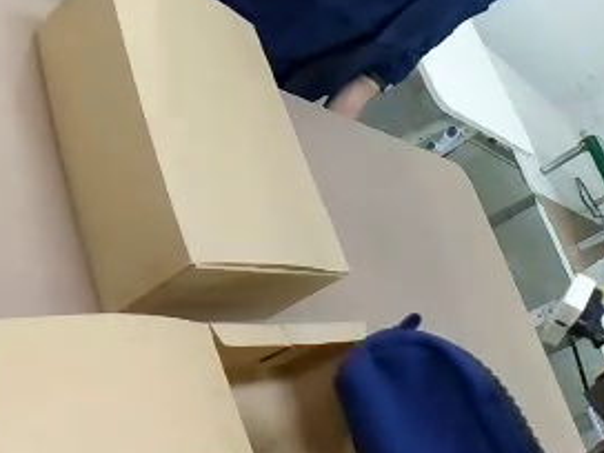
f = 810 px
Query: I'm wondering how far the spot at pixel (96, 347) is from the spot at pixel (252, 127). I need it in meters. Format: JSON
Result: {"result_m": 0.277}
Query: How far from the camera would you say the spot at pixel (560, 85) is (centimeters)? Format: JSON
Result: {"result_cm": 348.5}
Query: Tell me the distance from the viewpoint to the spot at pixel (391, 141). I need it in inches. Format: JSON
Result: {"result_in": 43.1}
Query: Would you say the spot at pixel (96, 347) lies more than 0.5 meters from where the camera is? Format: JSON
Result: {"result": false}
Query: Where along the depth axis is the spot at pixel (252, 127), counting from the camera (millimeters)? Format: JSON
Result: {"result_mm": 603}
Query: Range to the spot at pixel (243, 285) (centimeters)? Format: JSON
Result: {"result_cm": 56.1}
